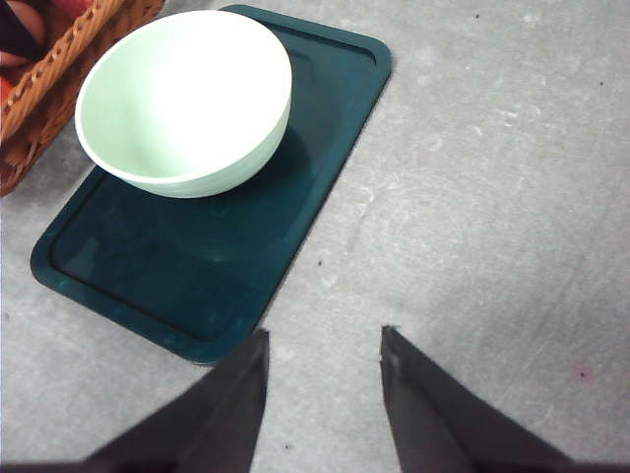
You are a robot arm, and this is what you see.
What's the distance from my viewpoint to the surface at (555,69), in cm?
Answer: About 32.8 cm from the camera.
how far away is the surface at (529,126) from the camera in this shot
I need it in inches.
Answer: Maybe 12.2 in.
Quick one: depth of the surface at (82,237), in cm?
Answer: That's 30.4 cm.
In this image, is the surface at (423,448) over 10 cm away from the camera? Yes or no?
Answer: no
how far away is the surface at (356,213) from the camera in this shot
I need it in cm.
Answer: Estimated at 29.6 cm.
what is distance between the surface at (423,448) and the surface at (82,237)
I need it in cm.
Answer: Roughly 28.7 cm.
